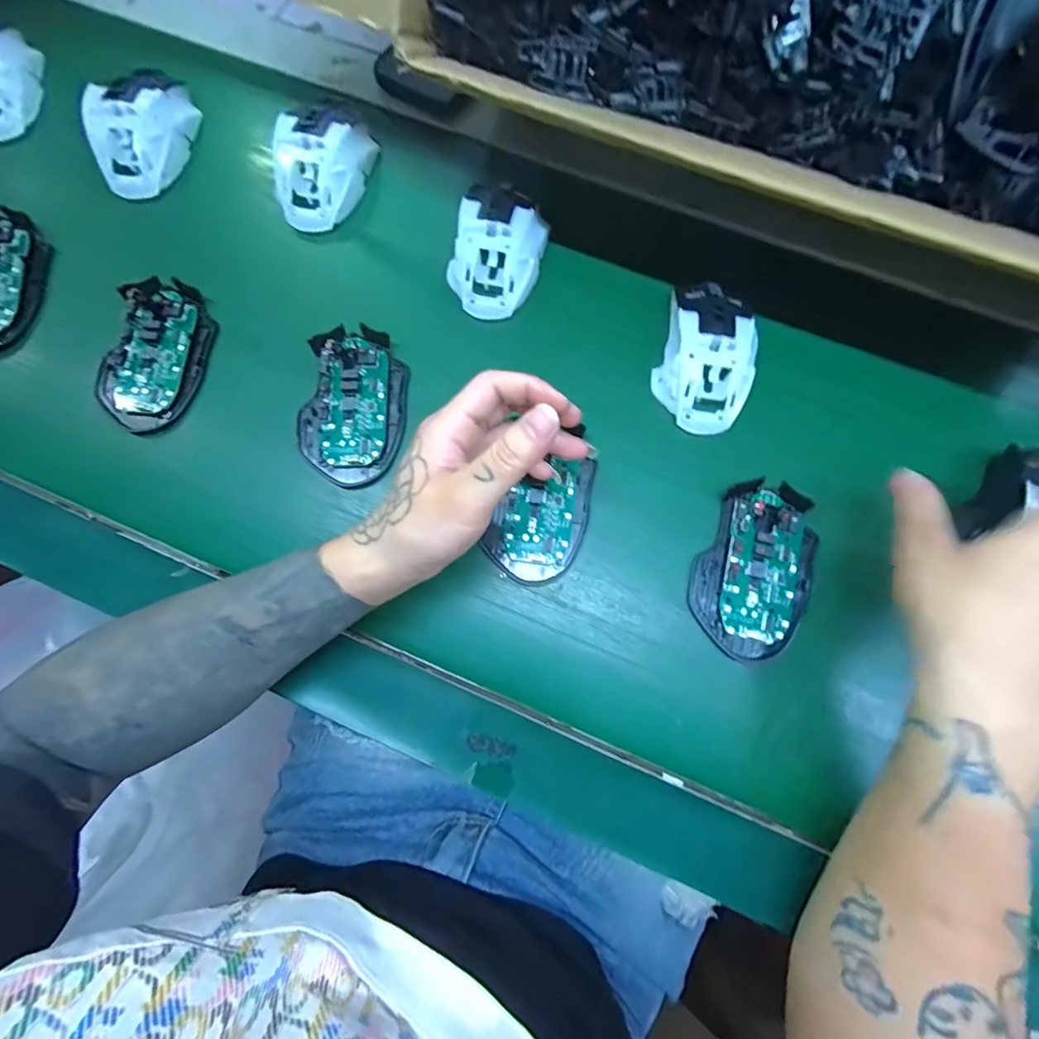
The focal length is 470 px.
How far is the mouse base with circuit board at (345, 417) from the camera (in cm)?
34.2
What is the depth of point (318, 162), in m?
0.35
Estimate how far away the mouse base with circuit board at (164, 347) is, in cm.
34.6
